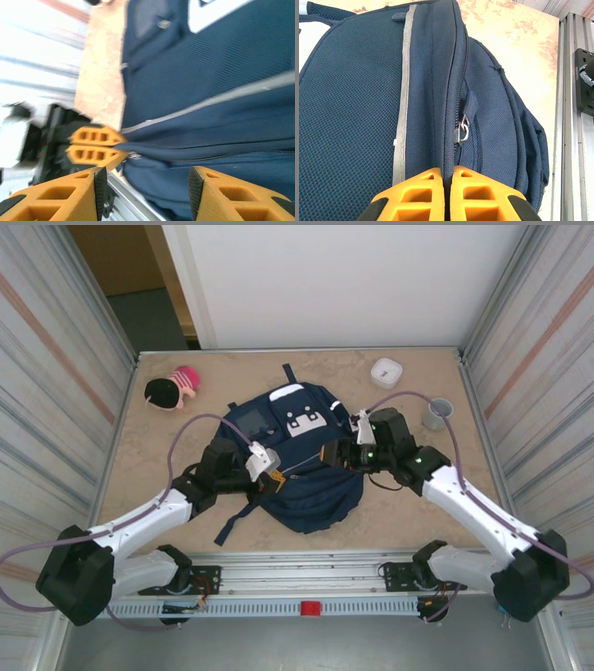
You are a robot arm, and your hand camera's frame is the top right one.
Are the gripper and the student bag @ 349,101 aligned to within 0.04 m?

No

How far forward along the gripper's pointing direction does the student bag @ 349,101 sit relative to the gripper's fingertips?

0.062 m

